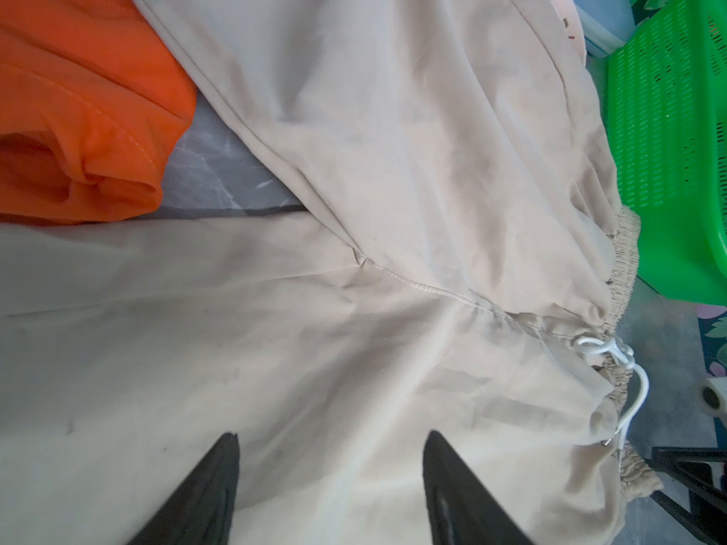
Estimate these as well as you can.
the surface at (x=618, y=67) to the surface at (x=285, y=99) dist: 0.512 meters
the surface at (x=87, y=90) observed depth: 0.103 meters
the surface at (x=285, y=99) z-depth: 0.155 meters
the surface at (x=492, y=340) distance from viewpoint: 0.265 meters
